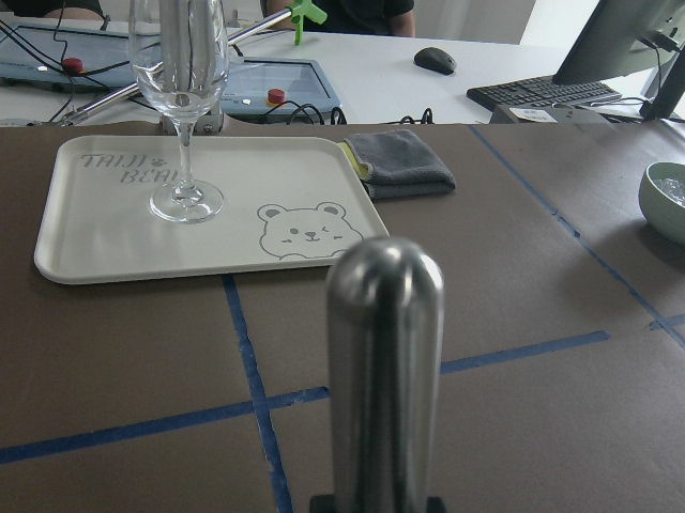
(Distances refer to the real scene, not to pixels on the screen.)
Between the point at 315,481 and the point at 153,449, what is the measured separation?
10.2 cm

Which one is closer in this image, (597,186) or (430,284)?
(430,284)

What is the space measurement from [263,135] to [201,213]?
18.6cm

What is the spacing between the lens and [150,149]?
0.554m

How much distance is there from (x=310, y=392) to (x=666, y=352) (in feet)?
1.078

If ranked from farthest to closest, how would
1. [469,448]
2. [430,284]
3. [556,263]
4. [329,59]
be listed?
[329,59], [556,263], [469,448], [430,284]

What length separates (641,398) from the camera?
403mm

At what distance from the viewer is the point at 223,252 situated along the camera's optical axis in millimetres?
448

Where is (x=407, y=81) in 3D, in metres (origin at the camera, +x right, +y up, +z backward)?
(0.145, 0.402, -1.124)

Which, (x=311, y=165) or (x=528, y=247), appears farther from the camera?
(x=311, y=165)

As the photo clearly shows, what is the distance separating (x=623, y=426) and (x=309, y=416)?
0.240 meters

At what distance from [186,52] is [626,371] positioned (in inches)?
17.48

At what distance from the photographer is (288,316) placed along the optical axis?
1.334 ft

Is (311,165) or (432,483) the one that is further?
(311,165)

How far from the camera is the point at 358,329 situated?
0.299 ft

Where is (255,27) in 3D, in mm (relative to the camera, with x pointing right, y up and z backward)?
(-180, 479, -1023)

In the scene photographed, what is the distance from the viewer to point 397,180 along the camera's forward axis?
564mm

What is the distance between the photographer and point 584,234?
1.882ft

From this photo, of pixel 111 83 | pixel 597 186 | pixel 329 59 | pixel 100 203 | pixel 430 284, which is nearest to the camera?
pixel 430 284

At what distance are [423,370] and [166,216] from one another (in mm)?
419

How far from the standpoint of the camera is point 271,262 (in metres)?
0.434

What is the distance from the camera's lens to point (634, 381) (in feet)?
1.363

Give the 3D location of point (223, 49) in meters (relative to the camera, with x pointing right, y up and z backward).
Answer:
(-0.096, 0.169, -0.400)
